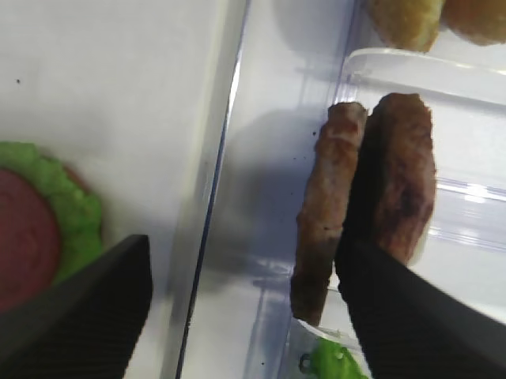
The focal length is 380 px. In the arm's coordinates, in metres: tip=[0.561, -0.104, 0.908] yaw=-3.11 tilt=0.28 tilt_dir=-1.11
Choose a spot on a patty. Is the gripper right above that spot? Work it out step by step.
Patty: at (28, 227)
Going straight down, the gripper lands at: (273, 201)
Offset right in the image ≈ -0.123 m
Offset up in the image ≈ -0.011 m
Image right, in the arm's axes = (cos(yaw), sin(yaw)) = (cos(-3.11), sin(-3.11)) = (-1.000, -0.032)
Image up, in the arm's axes = (-sin(yaw), cos(yaw)) = (0.032, -1.000)
Move = offset right · image right + offset up · image up = -0.123 · (-1.000, -0.032) + (-0.011) · (0.032, -1.000) = (0.123, 0.015) m
New position = tip + move = (0.561, -0.104) + (0.123, 0.015) = (0.684, -0.089) m
Length of the move = √(0.123² + 0.015²) = 0.124 m
Lined up (within 0.02 m)? 0.124 ≥ 0.02, so no
